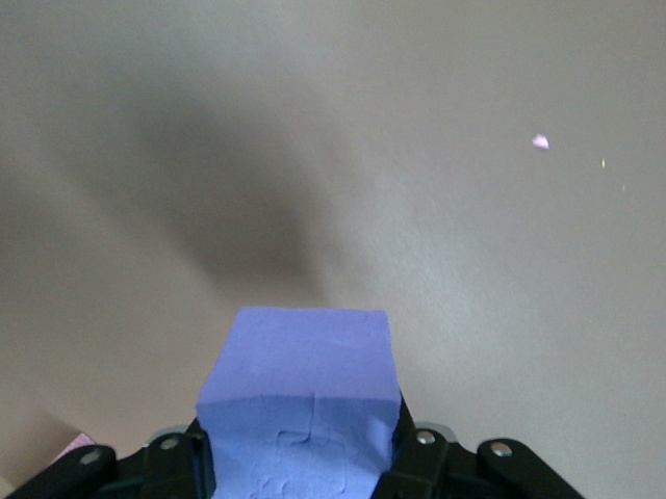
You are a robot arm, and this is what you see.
[request] Tell me the distance between the camera and the surface at <603, 421>. Tell me briefly.
[reply] Close to 12.0 inches.
[request] quick check: the surface at <67, 335> or the purple-blue foam cube at pixel <300, 401> closer to cam? Answer in a sentence.
[reply] The purple-blue foam cube at pixel <300, 401> is nearer the lens.
[request] Is the surface at <459, 230> more than 7.3 inches from where the picture was taken? Answer yes or no.
[reply] Yes
